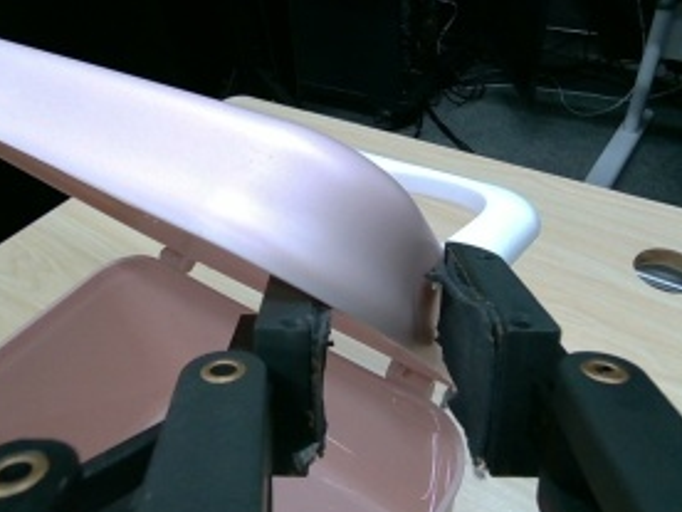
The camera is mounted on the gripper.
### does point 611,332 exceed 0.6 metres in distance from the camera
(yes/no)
No.

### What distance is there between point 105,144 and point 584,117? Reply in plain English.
Measured point to point, point 105,144 and point 584,117 are 1.931 metres apart.

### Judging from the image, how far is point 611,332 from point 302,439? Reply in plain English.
Measured point to point, point 611,332 and point 302,439 are 0.370 metres apart.

